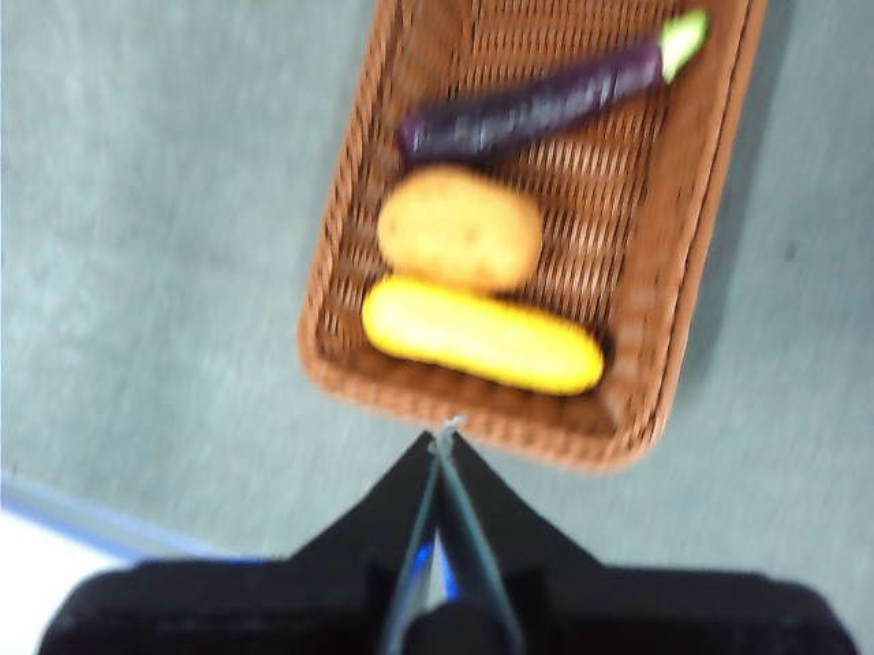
Planning a pinch grasp: is the orange-brown potato narrower than the 0.032 metres finger gap? nope
Find the depth of the basket. About 0.289 metres from the camera.
How long is the orange-brown potato? About 0.087 metres.
If I'm looking through this camera, how far away is the orange-brown potato? It's roughly 0.310 metres from the lens.
Need depth of the long purple eggplant from the camera. About 0.331 metres from the camera.
